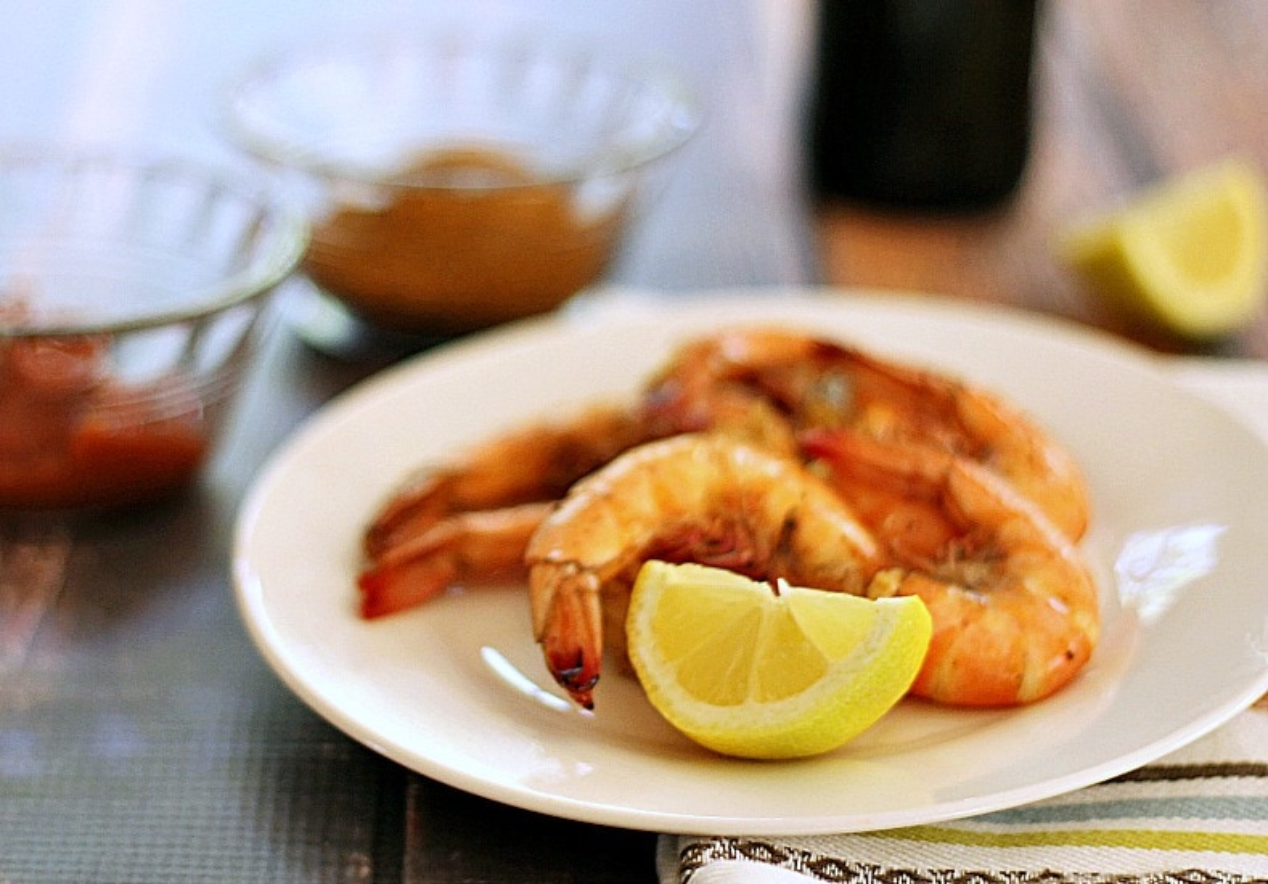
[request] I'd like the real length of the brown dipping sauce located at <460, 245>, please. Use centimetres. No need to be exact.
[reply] About 8 cm.
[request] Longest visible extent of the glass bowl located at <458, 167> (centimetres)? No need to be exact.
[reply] About 11 cm.
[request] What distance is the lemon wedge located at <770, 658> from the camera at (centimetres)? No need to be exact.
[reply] About 46 cm.
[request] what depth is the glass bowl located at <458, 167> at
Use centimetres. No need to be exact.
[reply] About 63 cm.
